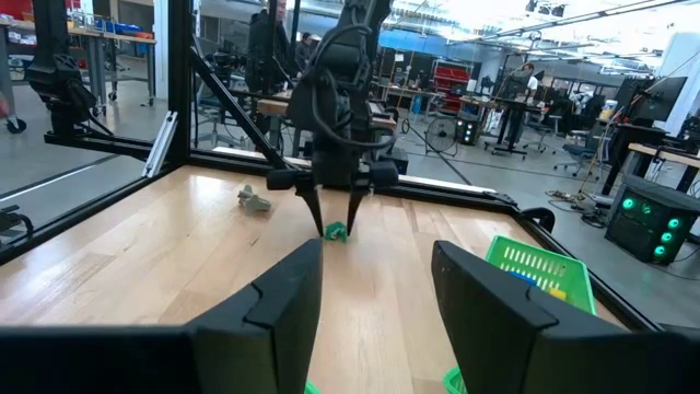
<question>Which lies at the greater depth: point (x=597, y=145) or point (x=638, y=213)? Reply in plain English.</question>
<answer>Point (x=597, y=145), it's more distant.</answer>
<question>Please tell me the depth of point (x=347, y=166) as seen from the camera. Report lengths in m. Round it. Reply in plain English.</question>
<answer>0.5 meters, roughly.</answer>
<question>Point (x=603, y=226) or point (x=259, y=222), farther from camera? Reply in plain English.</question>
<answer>Point (x=603, y=226) is the farther one.</answer>
